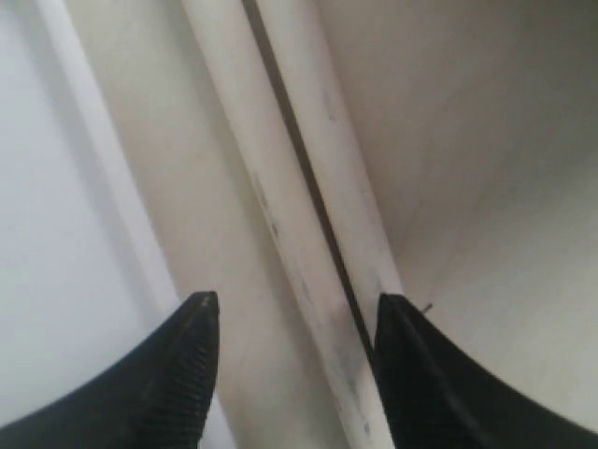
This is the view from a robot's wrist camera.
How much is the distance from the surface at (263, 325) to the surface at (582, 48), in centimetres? 12 centimeters
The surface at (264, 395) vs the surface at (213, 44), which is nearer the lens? The surface at (213, 44)
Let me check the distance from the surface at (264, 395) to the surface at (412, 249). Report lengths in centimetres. 7 centimeters
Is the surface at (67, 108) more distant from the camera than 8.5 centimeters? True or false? True
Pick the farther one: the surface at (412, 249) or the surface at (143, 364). The surface at (412, 249)
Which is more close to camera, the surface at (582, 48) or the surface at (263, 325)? The surface at (582, 48)
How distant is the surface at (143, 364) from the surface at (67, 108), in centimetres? 8 centimeters
